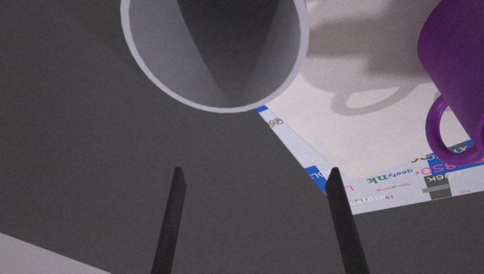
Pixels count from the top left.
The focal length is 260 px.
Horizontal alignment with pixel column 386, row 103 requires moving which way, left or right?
Right.

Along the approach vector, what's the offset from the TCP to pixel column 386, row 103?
Around 11.8 cm.

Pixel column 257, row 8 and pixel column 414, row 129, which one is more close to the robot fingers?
Pixel column 257, row 8.

